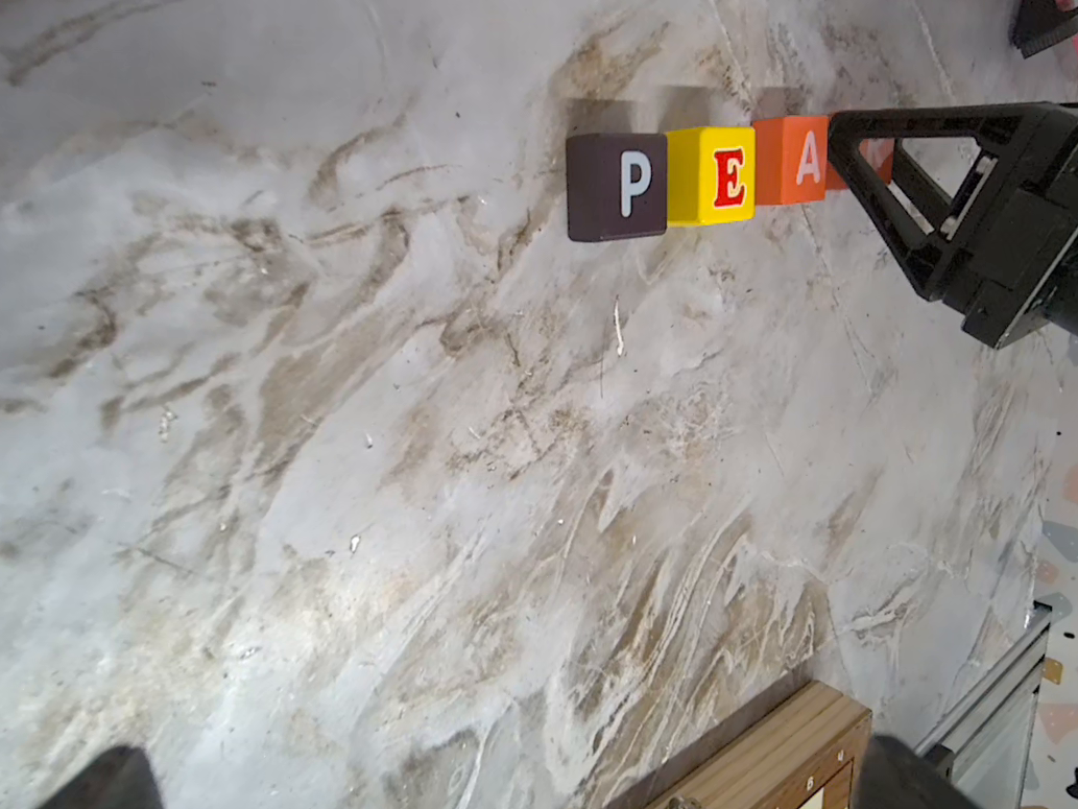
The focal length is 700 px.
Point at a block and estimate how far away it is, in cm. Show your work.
Pixel: (618, 165)
Edges: (568, 187), (668, 187)
Span in the image = 668 − 568 = 100 px
Real span ≈ 3.2 cm
Distance from the camera = focal length × real span / span in the image = 700 × 3.2 / 100 = 22.4 cm
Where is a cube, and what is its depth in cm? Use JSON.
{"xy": [792, 169], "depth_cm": 26.1}
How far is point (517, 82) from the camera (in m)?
0.20
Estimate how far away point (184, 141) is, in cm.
15.2
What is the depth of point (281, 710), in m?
0.19
